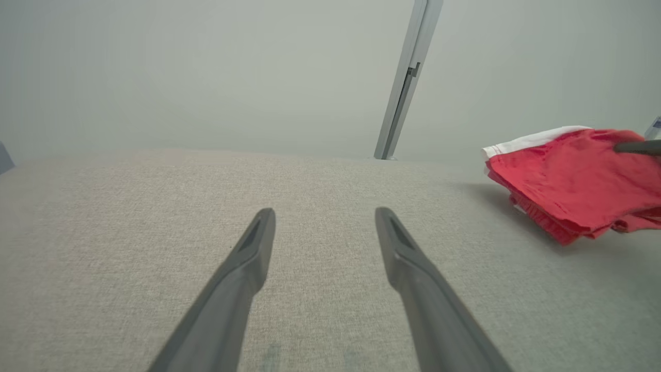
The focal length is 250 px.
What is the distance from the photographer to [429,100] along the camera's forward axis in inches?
28.25

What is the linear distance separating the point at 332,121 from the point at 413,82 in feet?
0.790

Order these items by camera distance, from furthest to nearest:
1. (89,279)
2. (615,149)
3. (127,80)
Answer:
(127,80)
(615,149)
(89,279)

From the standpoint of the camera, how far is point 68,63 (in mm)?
497

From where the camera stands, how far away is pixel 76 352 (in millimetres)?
137

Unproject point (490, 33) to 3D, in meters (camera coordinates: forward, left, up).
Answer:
(0.640, -0.412, 0.380)

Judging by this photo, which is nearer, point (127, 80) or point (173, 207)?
point (173, 207)

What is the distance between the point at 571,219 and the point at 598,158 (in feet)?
0.313

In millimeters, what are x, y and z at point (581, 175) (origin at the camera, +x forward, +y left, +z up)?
(286, -291, 7)

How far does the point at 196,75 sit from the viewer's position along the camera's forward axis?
563 millimetres

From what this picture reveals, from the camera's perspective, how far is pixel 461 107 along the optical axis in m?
0.743

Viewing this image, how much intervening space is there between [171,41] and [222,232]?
49.9 centimetres

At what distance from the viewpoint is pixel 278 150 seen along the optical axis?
699 mm

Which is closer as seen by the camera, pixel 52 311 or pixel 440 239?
pixel 52 311

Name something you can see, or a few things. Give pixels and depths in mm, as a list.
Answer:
- garment (568,176): 292 mm

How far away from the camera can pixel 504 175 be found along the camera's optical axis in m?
0.319

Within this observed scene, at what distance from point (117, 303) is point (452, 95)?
2.638 ft

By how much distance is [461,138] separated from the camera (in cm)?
80.4
